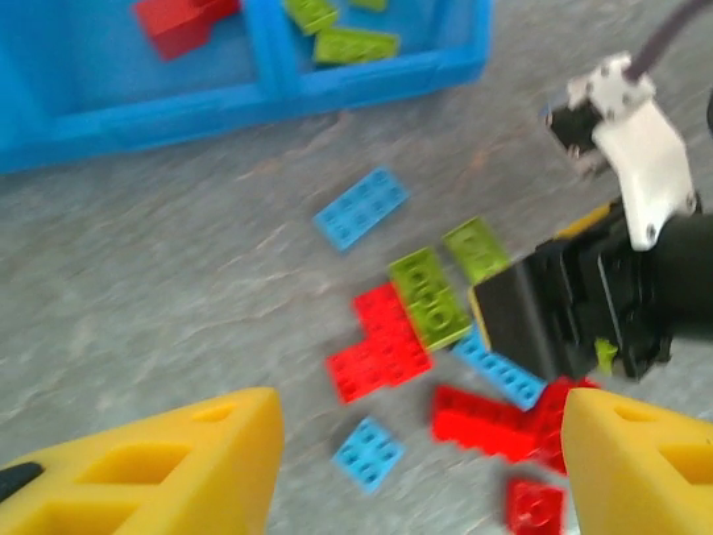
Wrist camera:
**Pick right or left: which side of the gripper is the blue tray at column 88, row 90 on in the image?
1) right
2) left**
2)

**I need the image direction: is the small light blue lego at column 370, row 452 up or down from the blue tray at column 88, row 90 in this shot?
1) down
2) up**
1)

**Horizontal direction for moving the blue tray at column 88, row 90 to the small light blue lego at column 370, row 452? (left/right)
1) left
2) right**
2)

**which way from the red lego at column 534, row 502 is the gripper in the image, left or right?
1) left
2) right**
1)

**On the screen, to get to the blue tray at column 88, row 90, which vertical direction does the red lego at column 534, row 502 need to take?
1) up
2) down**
1)

